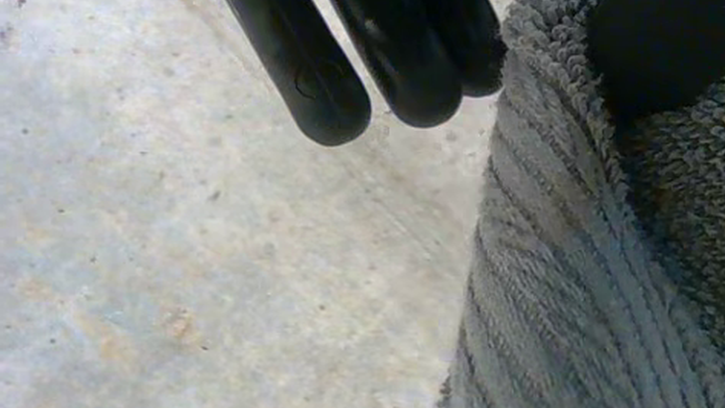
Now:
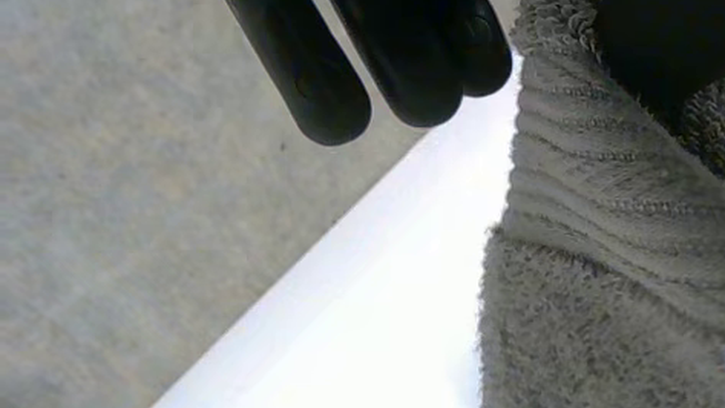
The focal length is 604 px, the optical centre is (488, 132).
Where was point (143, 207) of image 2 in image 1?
out of view
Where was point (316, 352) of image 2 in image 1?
out of view
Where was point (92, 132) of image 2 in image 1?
out of view
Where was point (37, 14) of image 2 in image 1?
[207, 399]
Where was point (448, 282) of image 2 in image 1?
out of view
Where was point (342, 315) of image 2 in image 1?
out of view
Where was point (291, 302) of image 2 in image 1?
out of view
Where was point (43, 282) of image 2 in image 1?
out of view
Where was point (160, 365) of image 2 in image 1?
out of view
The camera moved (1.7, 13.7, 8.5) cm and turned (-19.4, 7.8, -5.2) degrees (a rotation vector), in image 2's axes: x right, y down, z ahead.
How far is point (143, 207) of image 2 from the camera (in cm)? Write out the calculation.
Same point in image 1: out of view, so can't triangulate
Depth ≈ 58.3 cm
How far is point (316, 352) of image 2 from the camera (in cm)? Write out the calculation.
Same point in image 1: out of view, so can't triangulate
Depth ≈ 43.8 cm
